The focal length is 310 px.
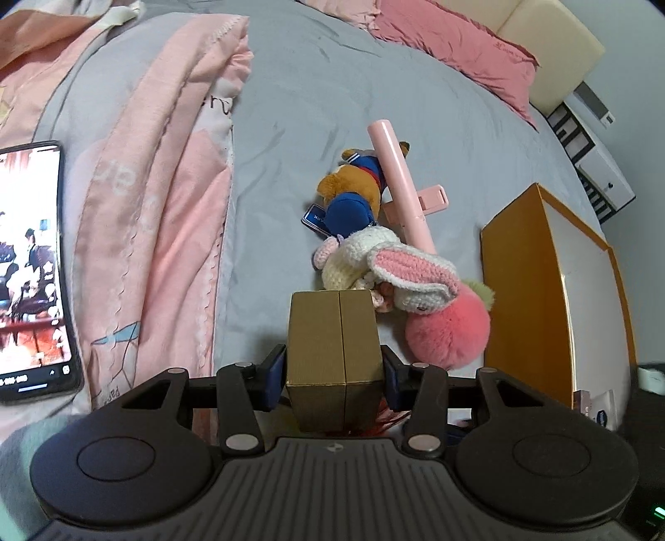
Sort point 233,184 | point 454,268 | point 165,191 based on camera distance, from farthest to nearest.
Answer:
point 233,184 → point 454,268 → point 165,191

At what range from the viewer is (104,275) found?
0.151 metres

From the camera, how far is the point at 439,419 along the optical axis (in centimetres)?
6.9

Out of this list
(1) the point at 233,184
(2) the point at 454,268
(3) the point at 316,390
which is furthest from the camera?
(1) the point at 233,184

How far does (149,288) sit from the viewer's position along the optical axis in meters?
0.203

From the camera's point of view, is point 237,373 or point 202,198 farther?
point 202,198

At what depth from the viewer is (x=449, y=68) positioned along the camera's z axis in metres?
0.780

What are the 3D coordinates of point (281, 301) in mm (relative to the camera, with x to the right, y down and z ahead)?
(-48, 19, 269)

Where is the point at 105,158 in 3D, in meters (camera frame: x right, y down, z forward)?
(-0.140, -0.073, 0.139)

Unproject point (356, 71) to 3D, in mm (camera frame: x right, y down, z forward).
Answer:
(42, -419, 523)

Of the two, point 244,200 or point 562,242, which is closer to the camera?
point 244,200

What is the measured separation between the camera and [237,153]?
324mm

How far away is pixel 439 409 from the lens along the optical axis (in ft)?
0.239

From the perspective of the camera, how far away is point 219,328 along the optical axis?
23.5cm

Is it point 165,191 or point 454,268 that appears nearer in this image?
point 165,191

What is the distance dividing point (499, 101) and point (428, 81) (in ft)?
1.274

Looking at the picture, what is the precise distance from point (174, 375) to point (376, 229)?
7.76 inches

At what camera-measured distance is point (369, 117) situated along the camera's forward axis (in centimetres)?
45.0

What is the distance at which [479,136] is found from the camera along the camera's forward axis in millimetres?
585

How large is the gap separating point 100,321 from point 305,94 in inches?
16.93

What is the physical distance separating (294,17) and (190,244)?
75.3cm

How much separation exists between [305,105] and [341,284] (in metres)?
0.307

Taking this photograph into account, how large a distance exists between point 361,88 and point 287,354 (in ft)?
1.752
